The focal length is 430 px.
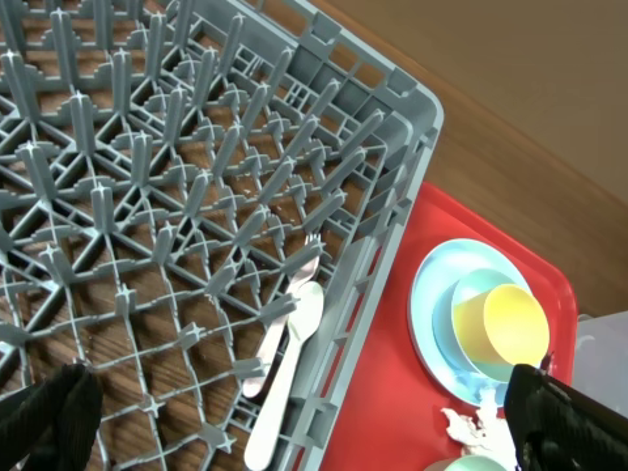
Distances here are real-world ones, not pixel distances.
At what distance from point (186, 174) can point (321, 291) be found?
0.160m

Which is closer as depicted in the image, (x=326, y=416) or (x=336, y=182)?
(x=326, y=416)

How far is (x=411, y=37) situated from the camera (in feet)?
1.928

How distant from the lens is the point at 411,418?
42.0cm

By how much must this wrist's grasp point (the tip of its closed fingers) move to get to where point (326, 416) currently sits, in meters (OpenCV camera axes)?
(0.012, 0.092, 0.200)

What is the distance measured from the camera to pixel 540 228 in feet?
1.944

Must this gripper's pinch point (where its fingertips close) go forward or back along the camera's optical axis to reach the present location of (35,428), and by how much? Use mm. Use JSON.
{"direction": "back", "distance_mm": 22}

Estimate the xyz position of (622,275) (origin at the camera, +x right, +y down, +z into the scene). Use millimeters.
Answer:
(450, 58, 627)

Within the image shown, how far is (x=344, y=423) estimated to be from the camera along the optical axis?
0.392m

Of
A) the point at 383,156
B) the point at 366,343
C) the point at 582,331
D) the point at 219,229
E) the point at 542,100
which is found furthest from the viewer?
the point at 542,100

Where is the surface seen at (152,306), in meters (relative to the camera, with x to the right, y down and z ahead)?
(-0.137, 0.060, 0.355)

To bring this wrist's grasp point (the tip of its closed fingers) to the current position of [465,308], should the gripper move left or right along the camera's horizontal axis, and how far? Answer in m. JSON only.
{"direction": "right", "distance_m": 0.149}

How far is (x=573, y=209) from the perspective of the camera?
63.3 centimetres

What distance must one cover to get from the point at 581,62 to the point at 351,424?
20.33 inches

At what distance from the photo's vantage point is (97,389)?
0.309 feet

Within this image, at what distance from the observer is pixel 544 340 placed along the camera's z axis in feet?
1.308

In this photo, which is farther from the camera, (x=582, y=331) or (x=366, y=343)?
(x=582, y=331)

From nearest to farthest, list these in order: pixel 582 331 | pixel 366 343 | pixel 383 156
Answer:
pixel 366 343 → pixel 383 156 → pixel 582 331

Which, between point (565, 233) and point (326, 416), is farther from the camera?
point (565, 233)

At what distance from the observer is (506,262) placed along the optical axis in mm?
518

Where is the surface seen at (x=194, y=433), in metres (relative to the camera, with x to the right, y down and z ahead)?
(-0.096, 0.158, 0.334)

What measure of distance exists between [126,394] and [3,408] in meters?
0.289

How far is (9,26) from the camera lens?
0.326 meters

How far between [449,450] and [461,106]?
44.8 cm

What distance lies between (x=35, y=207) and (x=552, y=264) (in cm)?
59.5

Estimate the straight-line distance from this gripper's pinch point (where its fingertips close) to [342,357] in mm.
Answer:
228

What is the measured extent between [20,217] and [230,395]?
0.215 meters
